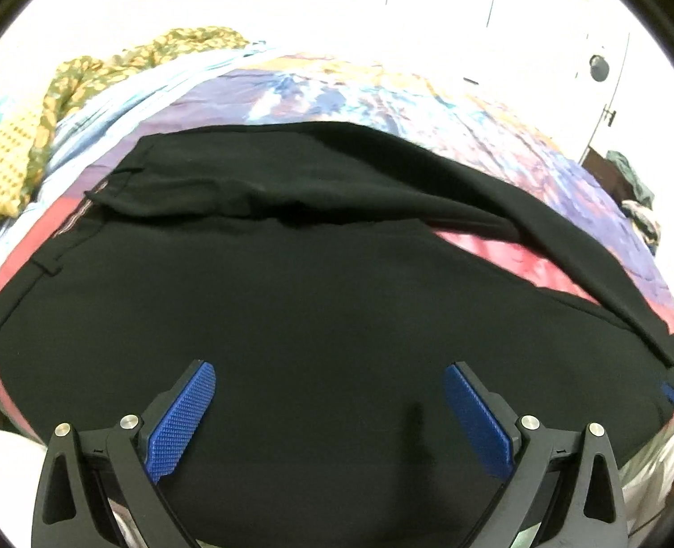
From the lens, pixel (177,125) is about 34 centimeters away.
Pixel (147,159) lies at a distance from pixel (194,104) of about 25 centimeters.
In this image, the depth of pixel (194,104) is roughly 41 centimeters.
